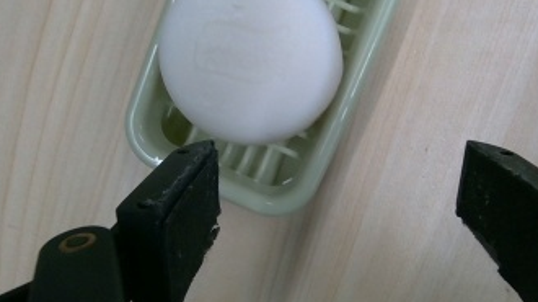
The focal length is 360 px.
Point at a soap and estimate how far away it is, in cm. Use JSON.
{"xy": [248, 49], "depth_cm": 11.9}
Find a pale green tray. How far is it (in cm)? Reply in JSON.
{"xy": [271, 173], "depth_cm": 16.1}
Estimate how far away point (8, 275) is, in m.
0.19
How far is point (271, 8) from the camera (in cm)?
11.8
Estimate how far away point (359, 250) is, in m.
0.18
